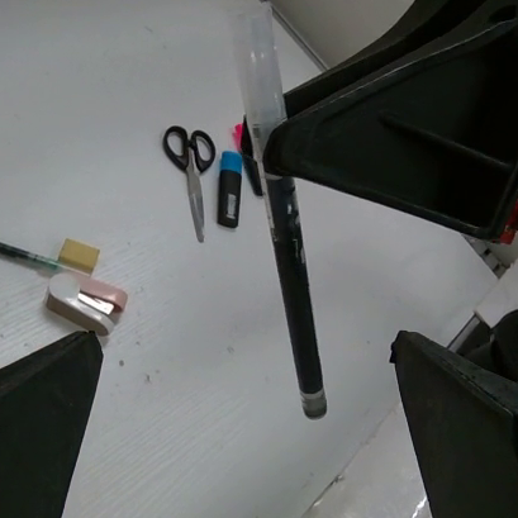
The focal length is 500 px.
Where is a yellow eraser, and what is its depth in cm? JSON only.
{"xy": [77, 255], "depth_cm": 45.0}
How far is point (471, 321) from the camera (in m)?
0.69
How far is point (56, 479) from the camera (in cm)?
12.0
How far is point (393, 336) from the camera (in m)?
0.60
